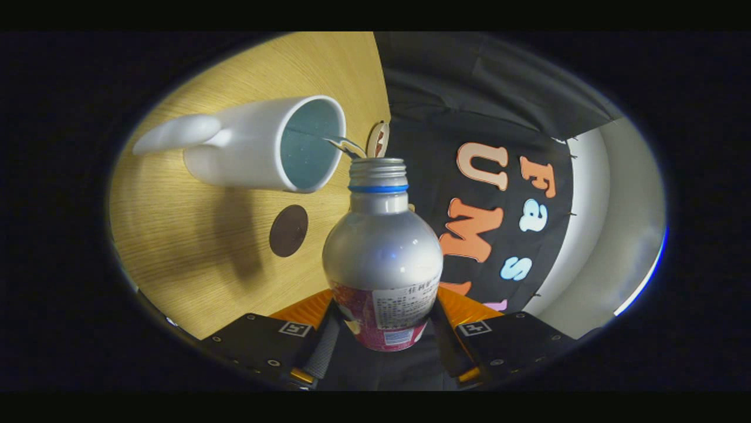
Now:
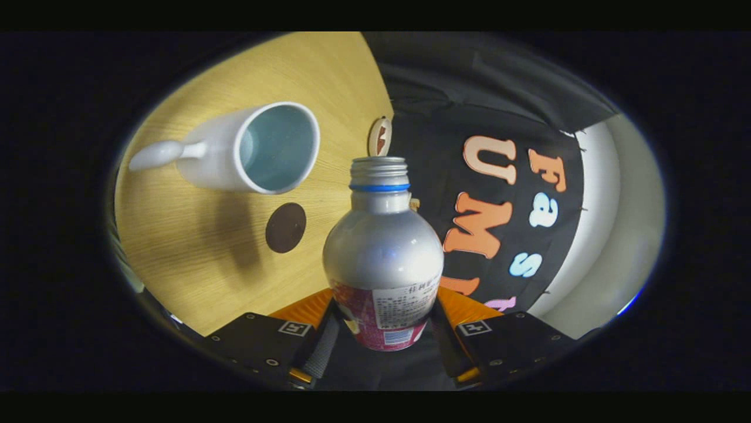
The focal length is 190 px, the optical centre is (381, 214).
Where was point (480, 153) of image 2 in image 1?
[473, 159]
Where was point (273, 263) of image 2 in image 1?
[274, 268]
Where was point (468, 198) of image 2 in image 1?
[460, 204]
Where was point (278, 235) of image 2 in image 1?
[281, 238]
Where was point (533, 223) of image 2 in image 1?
[523, 228]
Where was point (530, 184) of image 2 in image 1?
[521, 190]
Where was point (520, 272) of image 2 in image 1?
[510, 275]
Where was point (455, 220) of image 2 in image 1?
[447, 225]
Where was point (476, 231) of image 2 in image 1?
[468, 236]
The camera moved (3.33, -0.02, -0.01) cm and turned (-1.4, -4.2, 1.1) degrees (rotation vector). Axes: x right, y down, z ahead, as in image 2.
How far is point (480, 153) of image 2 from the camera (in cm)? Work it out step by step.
Match in image 1: (473, 159)
Lens distortion: too large to triangulate
Depth: about 80.6 cm
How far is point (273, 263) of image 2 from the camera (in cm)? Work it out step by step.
Match in image 1: (274, 268)
Lens distortion: too large to triangulate
Depth: about 27.6 cm
